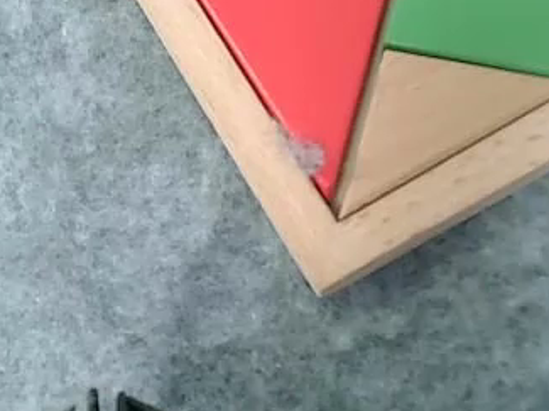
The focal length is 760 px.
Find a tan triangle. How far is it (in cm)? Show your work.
Position in the image: (434, 107)
Endpoints: (400, 53), (455, 151)
Apparent size = sqrt((455 - 400)^2 + (151 - 53)^2) = 112 px
Real size ≈ 2.2 cm
Distance = focal length * real size / apparent size = 760 * 2.2 / 112 = 14.9 cm
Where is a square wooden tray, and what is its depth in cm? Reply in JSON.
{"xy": [333, 251], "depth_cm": 14.1}
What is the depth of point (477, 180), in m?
0.138
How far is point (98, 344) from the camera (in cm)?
15.7
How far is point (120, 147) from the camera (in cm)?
16.5
